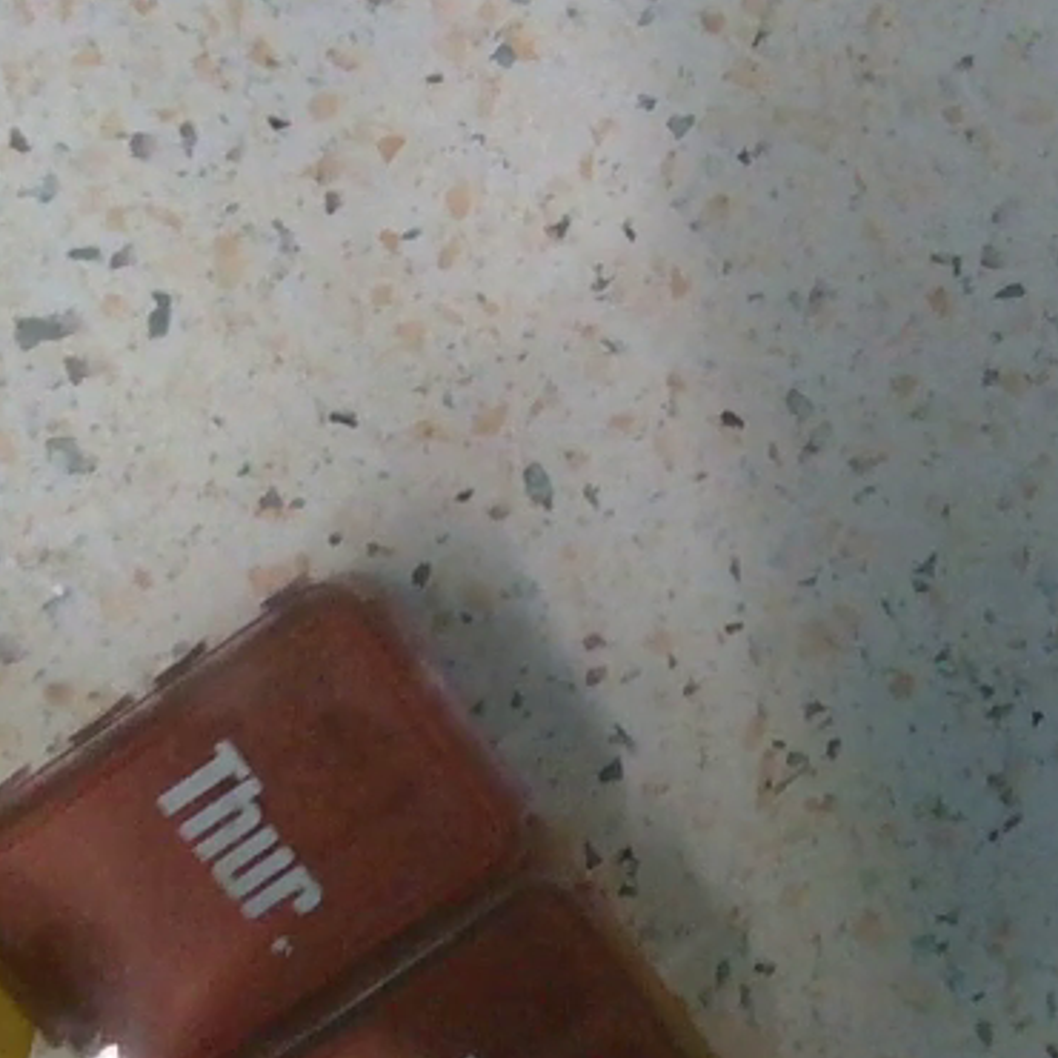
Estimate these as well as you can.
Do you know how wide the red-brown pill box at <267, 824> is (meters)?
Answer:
It measures about 0.028 m.
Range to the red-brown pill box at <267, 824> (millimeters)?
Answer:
Depth: 90 mm.
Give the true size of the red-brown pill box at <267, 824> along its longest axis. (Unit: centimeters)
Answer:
Around 4.2 cm long.
